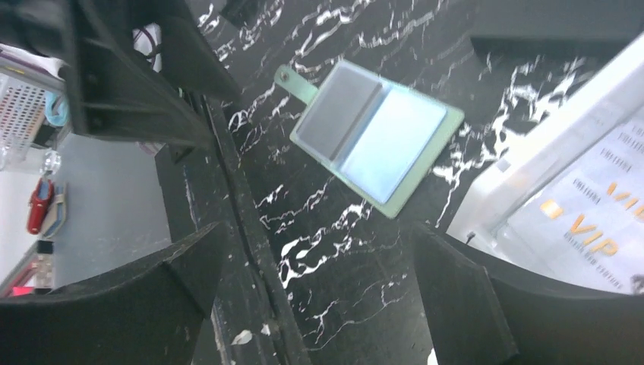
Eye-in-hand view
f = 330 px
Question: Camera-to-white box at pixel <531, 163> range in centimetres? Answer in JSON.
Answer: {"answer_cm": 17.3}

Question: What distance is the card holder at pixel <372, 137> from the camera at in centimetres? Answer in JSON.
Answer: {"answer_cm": 30.6}

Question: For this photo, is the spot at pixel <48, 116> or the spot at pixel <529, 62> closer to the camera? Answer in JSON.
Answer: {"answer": "spot at pixel <529, 62>"}

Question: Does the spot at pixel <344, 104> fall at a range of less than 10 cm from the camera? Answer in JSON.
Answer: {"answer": false}

